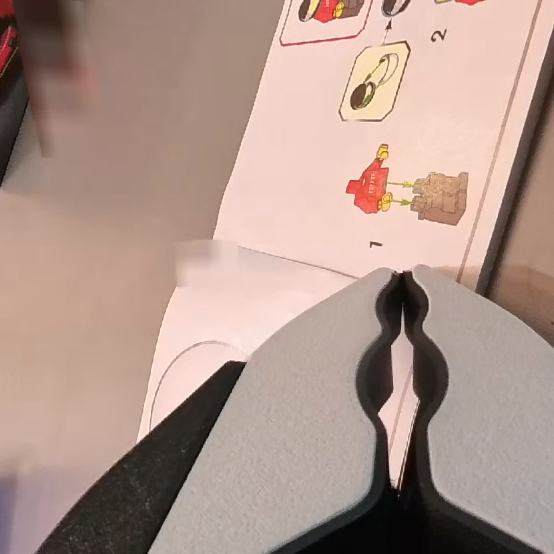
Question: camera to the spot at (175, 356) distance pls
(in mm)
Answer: Depth: 217 mm.

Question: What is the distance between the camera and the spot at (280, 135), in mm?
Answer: Its depth is about 213 mm.

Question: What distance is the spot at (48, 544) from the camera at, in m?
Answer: It's about 0.073 m away.

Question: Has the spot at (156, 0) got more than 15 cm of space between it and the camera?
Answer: Yes.

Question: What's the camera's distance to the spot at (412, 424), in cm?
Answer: Maybe 13.5 cm.

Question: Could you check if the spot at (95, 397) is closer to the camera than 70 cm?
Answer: Yes.

